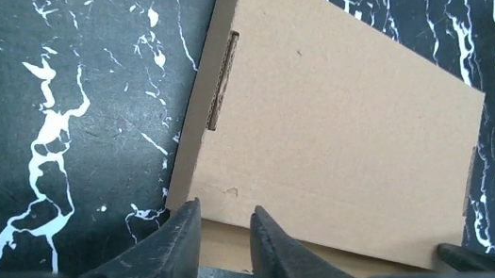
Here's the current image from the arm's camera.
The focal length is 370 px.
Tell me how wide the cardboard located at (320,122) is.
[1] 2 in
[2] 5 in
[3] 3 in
[2]
